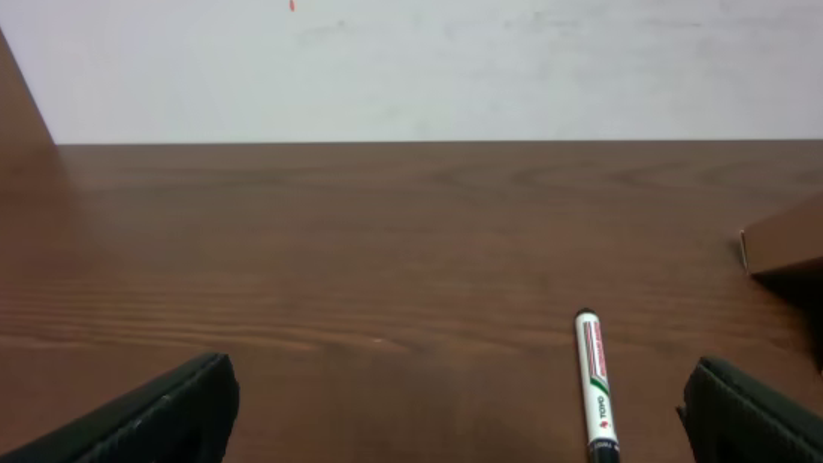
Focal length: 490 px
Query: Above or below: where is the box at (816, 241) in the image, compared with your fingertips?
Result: above
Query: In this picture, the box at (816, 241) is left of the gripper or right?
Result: right
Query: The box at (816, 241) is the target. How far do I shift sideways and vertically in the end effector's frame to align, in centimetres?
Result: 22.6 to the right and 7.7 down
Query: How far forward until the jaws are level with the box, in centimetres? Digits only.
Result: 19.1
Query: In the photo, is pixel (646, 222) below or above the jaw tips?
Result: above
